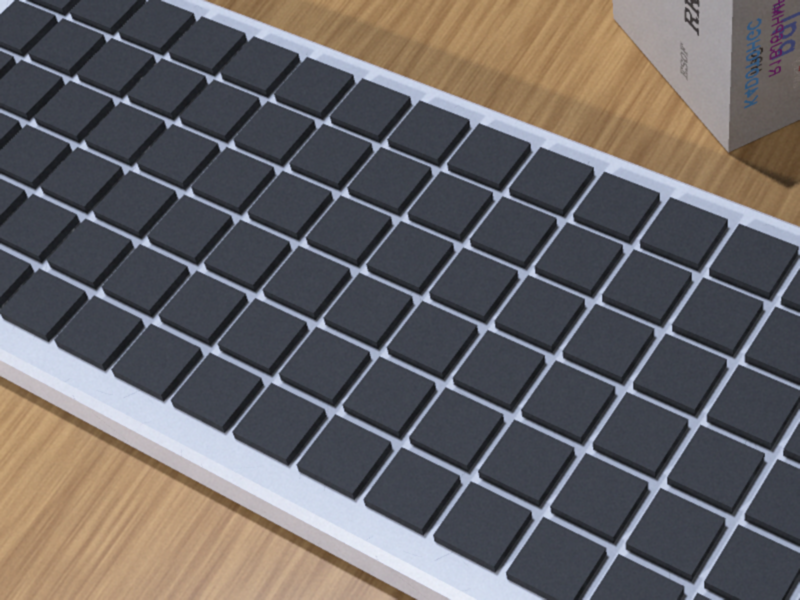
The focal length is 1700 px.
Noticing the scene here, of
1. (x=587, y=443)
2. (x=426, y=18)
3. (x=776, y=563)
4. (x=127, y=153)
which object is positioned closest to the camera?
(x=776, y=563)

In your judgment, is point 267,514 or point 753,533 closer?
point 753,533

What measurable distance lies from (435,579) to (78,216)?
0.149 m

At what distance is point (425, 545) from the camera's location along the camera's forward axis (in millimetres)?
380

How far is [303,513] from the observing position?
1.279ft

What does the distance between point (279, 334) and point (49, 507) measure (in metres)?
0.070

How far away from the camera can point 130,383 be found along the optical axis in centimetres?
41.7

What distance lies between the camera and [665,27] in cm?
45.9

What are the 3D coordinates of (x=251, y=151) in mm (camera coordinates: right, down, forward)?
(-40, -40, 459)

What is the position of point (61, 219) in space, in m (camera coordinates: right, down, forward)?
(-0.090, -0.021, 0.451)

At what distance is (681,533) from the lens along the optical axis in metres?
0.369

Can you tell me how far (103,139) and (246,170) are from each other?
0.044 meters

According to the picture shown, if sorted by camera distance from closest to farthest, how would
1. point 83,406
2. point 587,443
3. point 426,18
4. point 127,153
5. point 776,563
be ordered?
point 776,563, point 587,443, point 83,406, point 127,153, point 426,18

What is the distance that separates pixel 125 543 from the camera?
407 mm

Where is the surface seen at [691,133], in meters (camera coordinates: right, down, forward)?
(0.079, -0.045, 0.462)

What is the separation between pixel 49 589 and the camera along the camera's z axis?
40.2cm

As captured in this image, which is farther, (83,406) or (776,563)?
(83,406)

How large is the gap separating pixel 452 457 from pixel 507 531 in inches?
0.92

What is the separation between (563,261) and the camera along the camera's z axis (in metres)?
0.419

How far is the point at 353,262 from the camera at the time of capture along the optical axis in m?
0.431

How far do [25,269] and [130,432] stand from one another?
58mm

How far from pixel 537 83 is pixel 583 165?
0.052m

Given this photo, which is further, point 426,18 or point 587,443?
point 426,18
